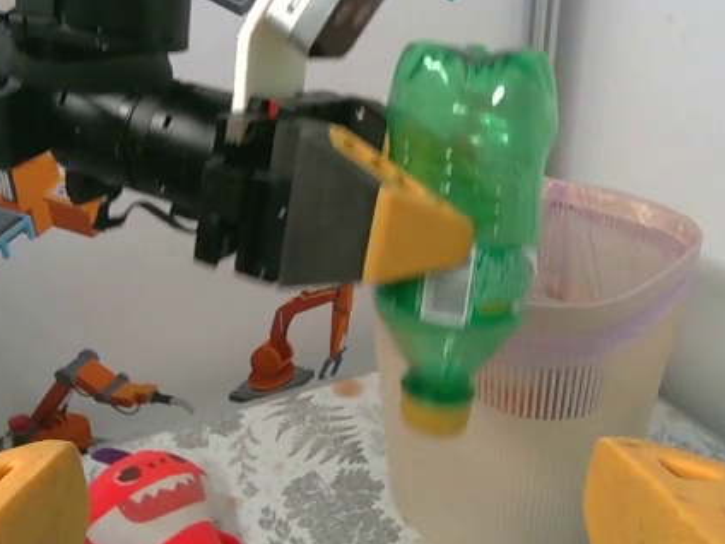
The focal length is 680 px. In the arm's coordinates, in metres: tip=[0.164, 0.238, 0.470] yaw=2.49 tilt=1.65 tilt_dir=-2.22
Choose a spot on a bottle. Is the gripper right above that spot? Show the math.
Bottle: pixel (472, 113)
Where the gripper would land: below the image
Error right in the image: about 0.048 m
Error up in the image: about 0.152 m
Image right, in the arm's axes = (cos(yaw), sin(yaw)) = (cos(2.49), sin(2.49)) = (-0.795, 0.606)
Image up, in the arm's axes = (-sin(yaw), cos(yaw)) = (-0.606, -0.795)
Move = error right * image right + error up * image up = 0.048 * (-0.795, 0.606) + 0.152 * (-0.606, -0.795) = (-0.130, -0.092) m
New position = tip + move = (0.164, 0.238) + (-0.130, -0.092) = (0.034, 0.146) m
Length of the move = sqrt((-0.130)^2 + (-0.092)^2) = 0.159 m
Lined up (within 0.02 m)? 0.159 >= 0.02, so no
